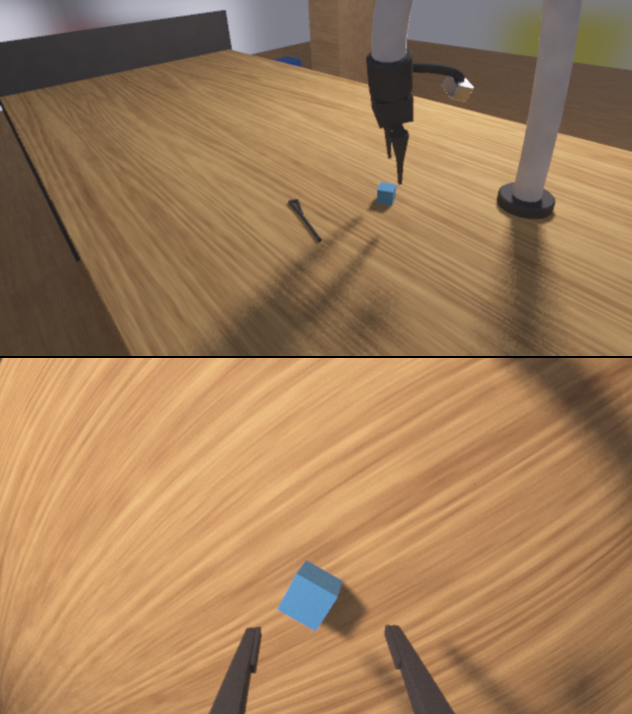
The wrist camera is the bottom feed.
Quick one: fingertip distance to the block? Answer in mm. Estimated at 46 mm.
